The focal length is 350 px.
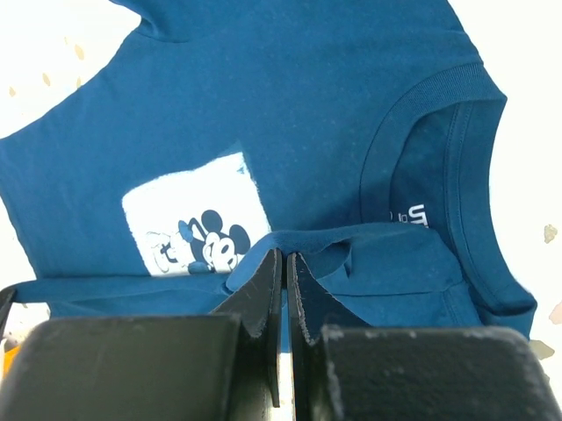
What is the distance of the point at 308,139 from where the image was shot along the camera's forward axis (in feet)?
0.861

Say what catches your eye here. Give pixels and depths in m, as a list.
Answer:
- collar (439, 114): 0.214 m

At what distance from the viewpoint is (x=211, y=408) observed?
31 mm

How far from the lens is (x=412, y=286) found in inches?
10.01

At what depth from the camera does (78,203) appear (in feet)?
1.390

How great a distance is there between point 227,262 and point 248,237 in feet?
0.130

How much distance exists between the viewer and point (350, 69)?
231 millimetres

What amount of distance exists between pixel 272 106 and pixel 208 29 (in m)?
0.081

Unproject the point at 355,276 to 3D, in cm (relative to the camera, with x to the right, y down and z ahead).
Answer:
(5.3, 4.8, 27.1)

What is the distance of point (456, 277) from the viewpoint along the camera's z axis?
24.1cm

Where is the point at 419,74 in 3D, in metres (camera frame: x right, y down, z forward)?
(0.081, -0.087, 0.210)

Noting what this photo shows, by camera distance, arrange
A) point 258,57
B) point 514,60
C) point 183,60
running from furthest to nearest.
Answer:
1. point 183,60
2. point 258,57
3. point 514,60

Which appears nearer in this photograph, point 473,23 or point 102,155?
point 473,23

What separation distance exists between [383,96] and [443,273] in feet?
0.423

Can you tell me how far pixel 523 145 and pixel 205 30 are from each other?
0.790 ft

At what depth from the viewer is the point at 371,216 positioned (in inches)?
10.12

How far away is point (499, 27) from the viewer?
192 mm

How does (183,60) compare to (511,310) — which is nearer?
(511,310)
